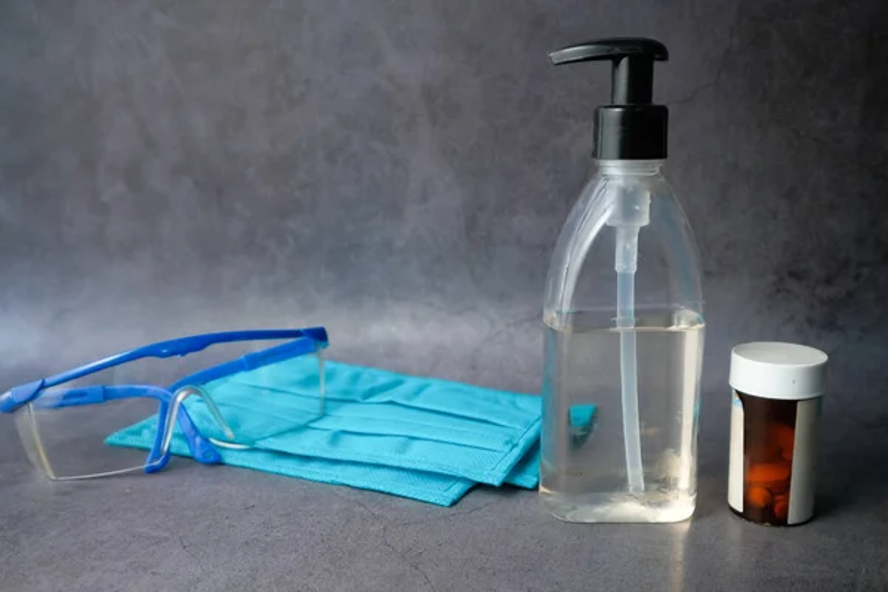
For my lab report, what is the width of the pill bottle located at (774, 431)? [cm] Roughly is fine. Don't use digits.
three centimetres
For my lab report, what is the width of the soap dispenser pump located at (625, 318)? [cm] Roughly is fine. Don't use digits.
six centimetres
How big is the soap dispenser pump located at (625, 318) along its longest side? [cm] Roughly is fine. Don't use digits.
nineteen centimetres
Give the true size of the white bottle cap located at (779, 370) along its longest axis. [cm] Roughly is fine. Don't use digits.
four centimetres
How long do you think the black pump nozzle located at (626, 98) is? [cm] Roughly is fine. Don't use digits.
five centimetres
